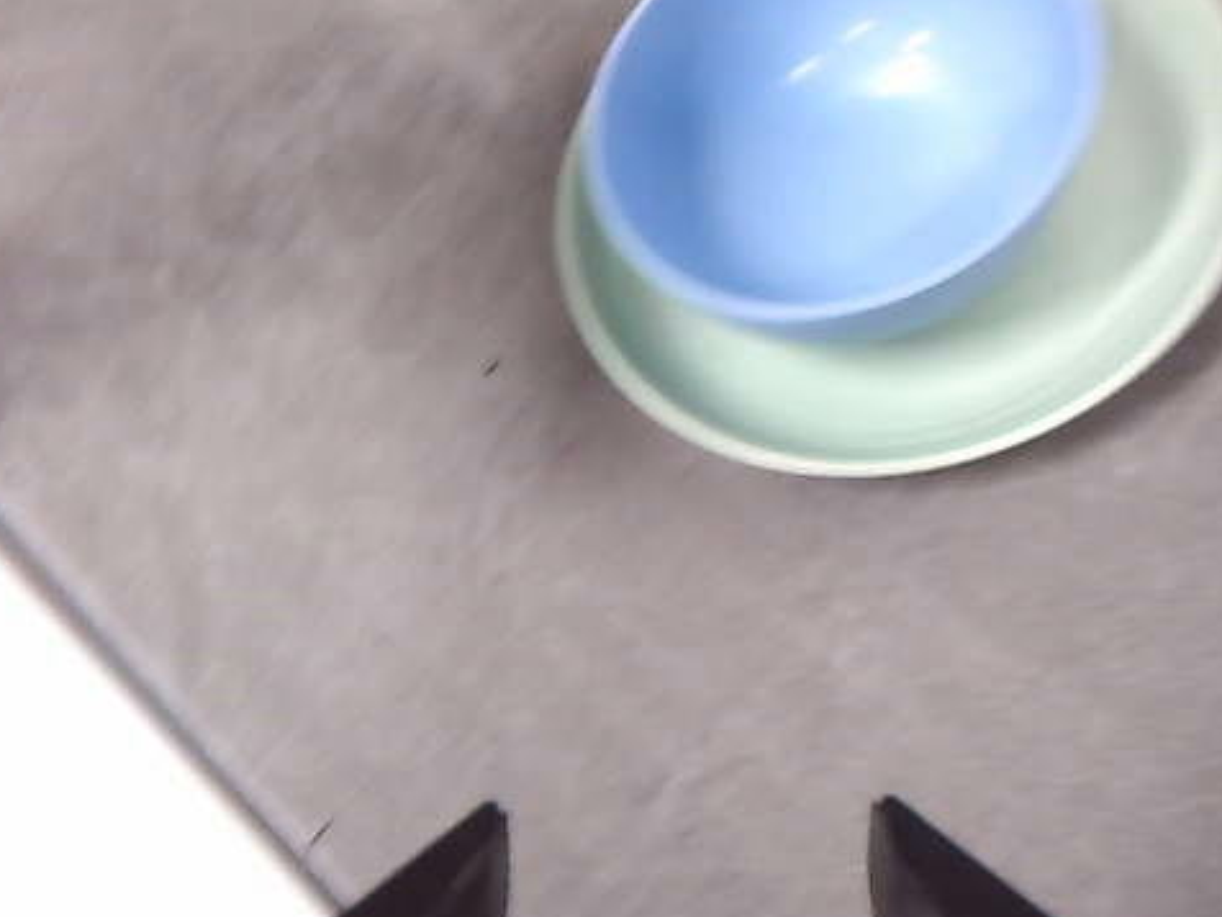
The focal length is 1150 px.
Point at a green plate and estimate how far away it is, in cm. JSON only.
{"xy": [1143, 232], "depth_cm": 31.6}
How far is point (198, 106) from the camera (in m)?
0.460
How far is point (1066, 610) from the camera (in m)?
0.303
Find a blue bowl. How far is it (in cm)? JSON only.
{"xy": [830, 134], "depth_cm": 36.1}
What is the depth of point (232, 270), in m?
0.427
